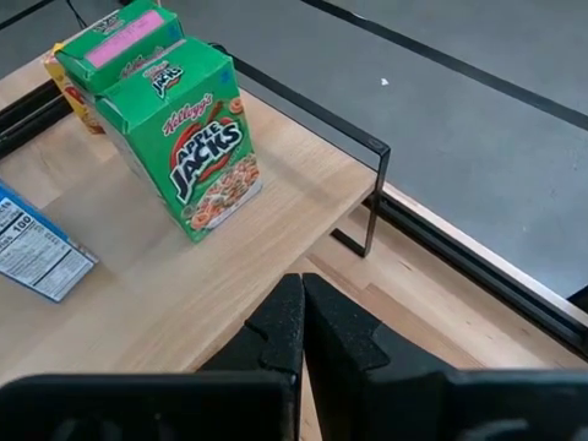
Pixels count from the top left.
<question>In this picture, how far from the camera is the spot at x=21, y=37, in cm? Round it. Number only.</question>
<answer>228</answer>
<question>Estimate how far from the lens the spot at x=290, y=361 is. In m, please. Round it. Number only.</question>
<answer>0.06</answer>
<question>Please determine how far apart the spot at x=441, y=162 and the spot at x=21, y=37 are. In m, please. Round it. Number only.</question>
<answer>2.51</answer>
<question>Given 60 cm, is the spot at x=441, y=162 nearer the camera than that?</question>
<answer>no</answer>
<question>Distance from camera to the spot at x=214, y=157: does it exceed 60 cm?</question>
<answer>no</answer>
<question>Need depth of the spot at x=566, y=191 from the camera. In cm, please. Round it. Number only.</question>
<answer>141</answer>
